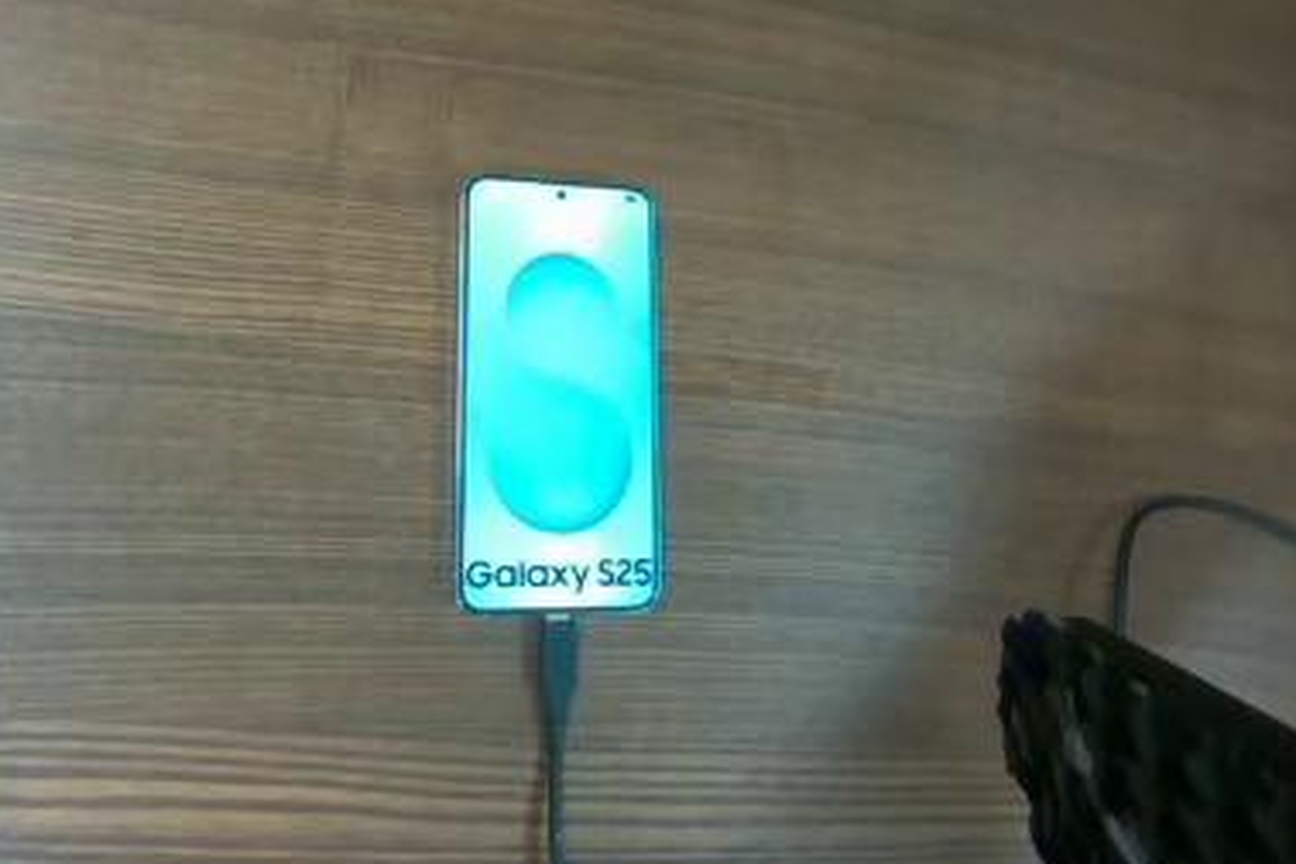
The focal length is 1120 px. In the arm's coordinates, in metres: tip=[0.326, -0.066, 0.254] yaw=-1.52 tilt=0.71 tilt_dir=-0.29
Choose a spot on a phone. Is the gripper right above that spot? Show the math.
Phone: pixel (560, 372)
Where the gripper would land: (269, 546)
Error right in the image ≈ 0.094 m
Error up in the image ≈ 0.058 m
Image right, in the arm's axes = (cos(yaw), sin(yaw)) = (cos(-1.52), sin(-1.52)) = (0.051, -0.999)
Image up, in the arm's axes = (-sin(yaw), cos(yaw)) = (0.999, 0.051)
Move = error right · image right + error up · image up = 0.094 · (0.051, -0.999) + 0.058 · (0.999, 0.051) = (0.063, -0.091) m
New position = tip + move = (0.326, -0.066) + (0.063, -0.091) = (0.389, -0.157) m
Length of the move = √(0.063² + (-0.091)²) = 0.111 m
Lined up (within 0.02 m)? 0.111 ≥ 0.02, so no
